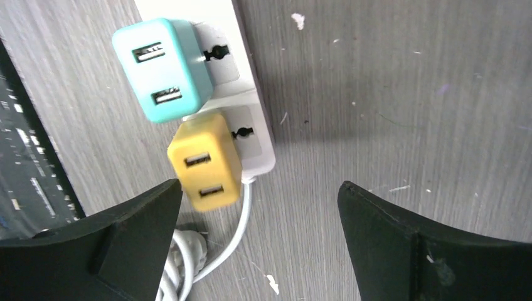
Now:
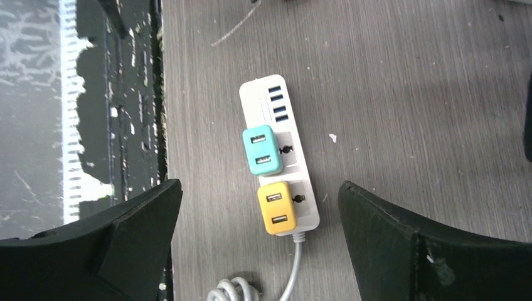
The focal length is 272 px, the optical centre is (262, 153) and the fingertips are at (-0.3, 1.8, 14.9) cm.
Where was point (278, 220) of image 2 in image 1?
[210, 192]
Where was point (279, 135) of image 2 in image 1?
[200, 27]
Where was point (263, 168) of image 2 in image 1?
[169, 112]
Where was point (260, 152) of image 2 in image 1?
[158, 83]
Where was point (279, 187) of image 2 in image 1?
[204, 142]
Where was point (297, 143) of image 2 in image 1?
[236, 41]
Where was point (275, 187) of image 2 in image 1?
[197, 142]
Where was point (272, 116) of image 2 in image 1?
out of view
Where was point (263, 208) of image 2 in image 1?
[182, 177]
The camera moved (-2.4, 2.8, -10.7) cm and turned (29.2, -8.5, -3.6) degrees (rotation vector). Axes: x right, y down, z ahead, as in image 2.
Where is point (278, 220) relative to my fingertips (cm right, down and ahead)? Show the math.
In image 1: (210, 192)
Lens distortion: small
Corrected for the turn = (210, 192) rotated by (-29.2, 8.5, 3.6) degrees = (237, 355)
Disparity in y = 355 − 220 = 135 px
Pixels from centre = 355 − 153 = 202 px
Depth = (focal length × move down − pixels from centre × move ahead) / disparity = (272 × 2.8 − 202 × (-10.7)) / 135 = (761.6 − (-2161.4)) / 135 = 2923 / 135 = 21.7 cm
Right of the camera = (x − centre x) × depth / focal length = (278 − 262) × 21.7 / 272 = 1.3 cm
Down from the camera = (y − centre y) × depth / focal length = (220 − 153) × 21.7 / 272 = 5.3 cm
From the fingertips = (right, down, depth) − fingertips = (1.3, 5.3, 21.7) − (-0.3, 1.8, 14.9) = (1.6, 3.5, 6.8) cm
Is that point where the fingertips would close? no
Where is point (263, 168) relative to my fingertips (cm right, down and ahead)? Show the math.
In image 1: (169, 112)
Lens distortion: small
Corrected for the turn = (169, 112) rotated by (-29.2, 8.5, 3.6) degrees = (208, 250)
Disparity in y = 250 − 168 = 82 px
Pixels from centre = 250 − 153 = 97 px
Depth = (focal length × move down − pixels from centre × move ahead) / disparity = (272 × 2.8 − 97 × (-10.7)) / 82 = (761.6 − (-1037.9)) / 82 = 1799.5 / 82 = 21.9 cm
Right of the camera = (x − centre x) × depth / focal length = (263 − 262) × 21.9 / 272 = 0.1 cm
Down from the camera = (y − centre y) × depth / focal length = (168 − 153) × 21.9 / 272 = 1.2 cm
From the fingertips = (right, down, depth) − fingertips = (0.1, 1.2, 21.9) − (-0.3, 1.8, 14.9) = (0.4, -0.6, 7.0) cm
Is that point where the fingertips would close? no
